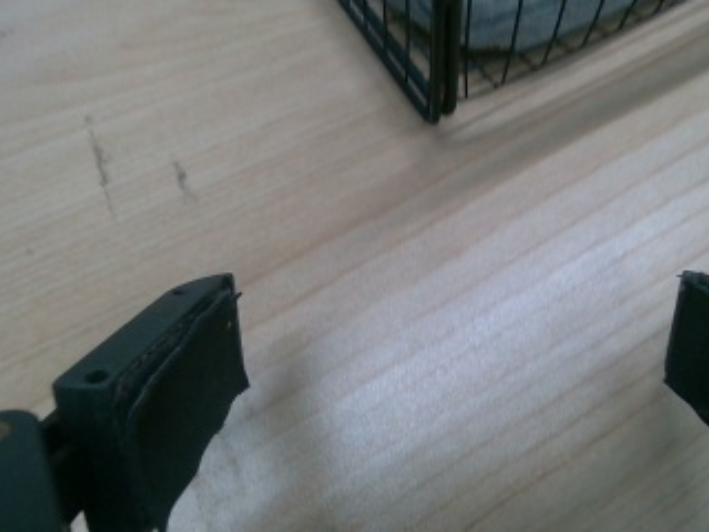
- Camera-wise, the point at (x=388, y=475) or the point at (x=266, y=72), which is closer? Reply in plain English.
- The point at (x=388, y=475) is nearer.
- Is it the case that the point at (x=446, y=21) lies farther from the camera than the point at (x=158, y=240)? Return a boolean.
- False
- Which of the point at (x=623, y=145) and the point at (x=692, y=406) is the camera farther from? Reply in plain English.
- I'd go with the point at (x=623, y=145).
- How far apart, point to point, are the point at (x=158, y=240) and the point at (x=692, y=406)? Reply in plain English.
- Straight line: 0.136m.
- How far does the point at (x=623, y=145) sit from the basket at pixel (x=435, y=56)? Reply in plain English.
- Somewhere around 0.061m.
